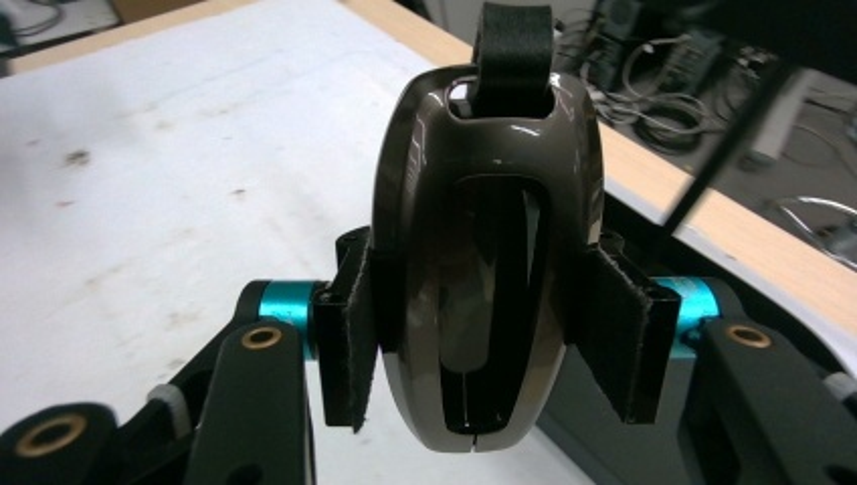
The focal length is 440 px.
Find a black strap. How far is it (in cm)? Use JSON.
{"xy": [516, 47], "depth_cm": 7.1}
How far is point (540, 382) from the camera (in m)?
0.097
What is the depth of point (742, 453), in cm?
5.3
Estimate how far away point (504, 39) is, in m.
0.071
